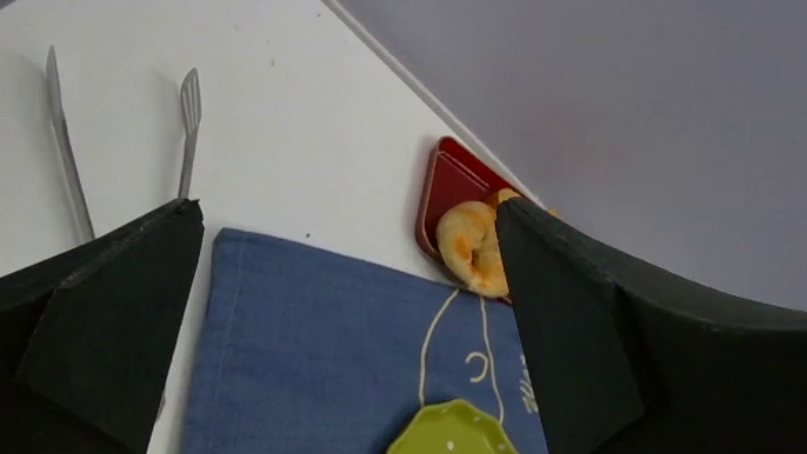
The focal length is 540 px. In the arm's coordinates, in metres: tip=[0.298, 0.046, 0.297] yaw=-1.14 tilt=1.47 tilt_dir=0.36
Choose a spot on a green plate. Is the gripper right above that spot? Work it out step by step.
Green plate: pixel (453, 439)
Going straight down, the gripper lands at: (84, 365)
Error right in the picture ~ 0.328 m
Error up in the picture ~ -0.029 m
Picture right, in the arm's axes = (cos(yaw), sin(yaw)) = (cos(-1.14), sin(-1.14)) = (0.418, -0.909)
Picture up, in the arm's axes = (-sin(yaw), cos(yaw)) = (0.909, 0.418)
Move = error right * picture right + error up * picture up = 0.328 * (0.418, -0.909) + (-0.029) * (0.909, 0.418) = (0.111, -0.310) m
Goal = tip + move = (0.298, 0.046) + (0.111, -0.310) = (0.409, -0.264) m
Length of the move = sqrt(0.111**2 + (-0.310)**2) = 0.329 m
Lined up (within 0.02 m)? 0.329 >= 0.02, so no
